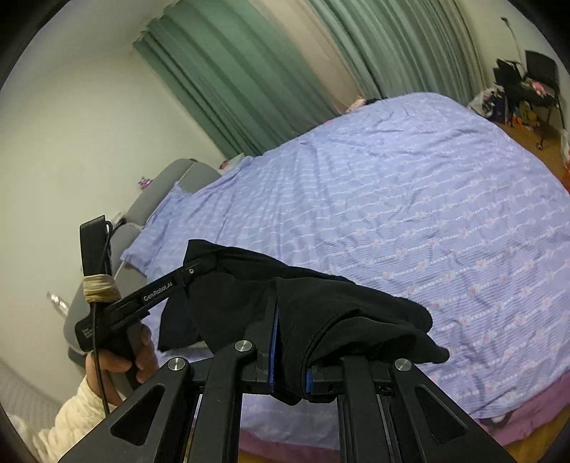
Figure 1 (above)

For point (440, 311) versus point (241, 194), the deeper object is point (241, 194).
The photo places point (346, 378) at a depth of 6 centimeters.
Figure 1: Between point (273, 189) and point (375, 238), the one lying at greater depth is point (273, 189).
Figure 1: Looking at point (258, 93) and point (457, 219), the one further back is point (258, 93).
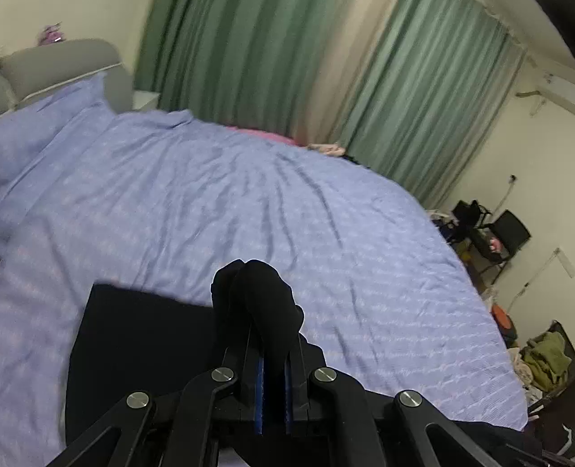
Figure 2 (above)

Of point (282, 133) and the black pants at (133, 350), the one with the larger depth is point (282, 133).
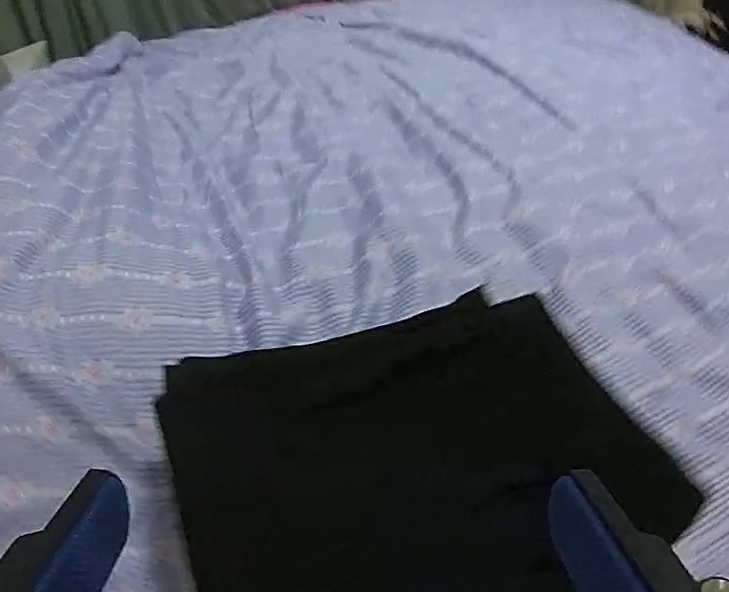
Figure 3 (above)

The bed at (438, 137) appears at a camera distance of 80 centimeters.
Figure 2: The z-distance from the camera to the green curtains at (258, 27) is 172 centimeters.
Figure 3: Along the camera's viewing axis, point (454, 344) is 40 centimeters out.
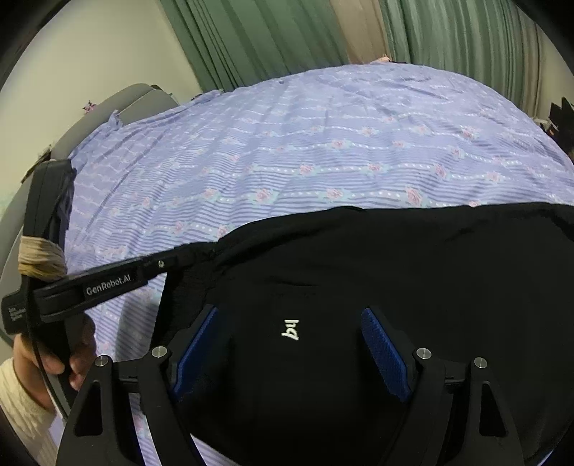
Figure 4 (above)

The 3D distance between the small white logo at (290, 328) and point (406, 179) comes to 20 centimeters.
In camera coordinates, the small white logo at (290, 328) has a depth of 14 centimeters.
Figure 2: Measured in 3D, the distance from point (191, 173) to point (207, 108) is 150 centimeters.
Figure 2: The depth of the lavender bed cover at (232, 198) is 90 centimeters.
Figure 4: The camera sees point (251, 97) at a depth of 65 centimeters.
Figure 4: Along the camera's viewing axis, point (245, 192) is 28 centimeters out.
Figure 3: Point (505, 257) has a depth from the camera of 62 centimeters.
